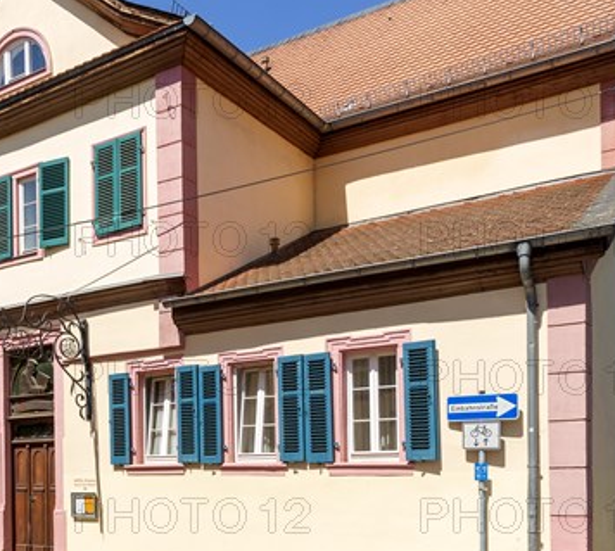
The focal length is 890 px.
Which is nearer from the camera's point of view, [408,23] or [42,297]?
[42,297]

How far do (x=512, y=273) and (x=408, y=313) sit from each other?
1.30m

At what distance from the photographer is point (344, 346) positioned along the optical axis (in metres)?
10.6

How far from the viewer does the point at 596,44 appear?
40.0ft

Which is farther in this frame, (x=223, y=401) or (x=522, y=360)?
(x=223, y=401)

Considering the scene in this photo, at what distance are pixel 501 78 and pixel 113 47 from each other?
5.75 metres

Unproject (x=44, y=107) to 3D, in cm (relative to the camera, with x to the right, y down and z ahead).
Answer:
(-410, -261, 1352)

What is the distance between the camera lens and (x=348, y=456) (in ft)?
34.4

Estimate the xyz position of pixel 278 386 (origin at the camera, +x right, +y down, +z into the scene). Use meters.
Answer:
(-0.36, 1.36, 10.96)

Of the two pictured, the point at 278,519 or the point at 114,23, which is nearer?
the point at 278,519

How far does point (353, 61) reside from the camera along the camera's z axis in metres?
16.6

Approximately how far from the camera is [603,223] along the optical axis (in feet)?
29.3

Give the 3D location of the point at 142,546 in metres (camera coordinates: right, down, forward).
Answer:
(-2.26, 3.71, 12.04)

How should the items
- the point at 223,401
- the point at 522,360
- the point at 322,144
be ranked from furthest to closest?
the point at 322,144 → the point at 223,401 → the point at 522,360

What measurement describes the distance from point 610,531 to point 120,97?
863 centimetres

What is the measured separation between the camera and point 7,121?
14.0m

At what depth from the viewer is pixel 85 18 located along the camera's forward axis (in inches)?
536

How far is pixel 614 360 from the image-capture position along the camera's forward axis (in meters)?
10.7

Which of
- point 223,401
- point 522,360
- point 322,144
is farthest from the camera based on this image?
point 322,144

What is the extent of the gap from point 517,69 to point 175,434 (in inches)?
276

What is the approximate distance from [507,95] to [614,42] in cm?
170

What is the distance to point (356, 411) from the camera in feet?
34.8

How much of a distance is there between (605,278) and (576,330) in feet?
4.70
